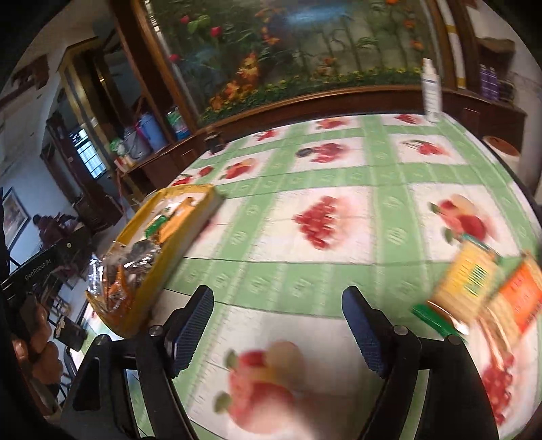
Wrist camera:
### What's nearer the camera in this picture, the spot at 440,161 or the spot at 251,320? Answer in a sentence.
Between the spot at 251,320 and the spot at 440,161, the nearer to the camera turns out to be the spot at 251,320.

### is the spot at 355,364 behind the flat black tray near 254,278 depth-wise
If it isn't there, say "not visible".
not visible

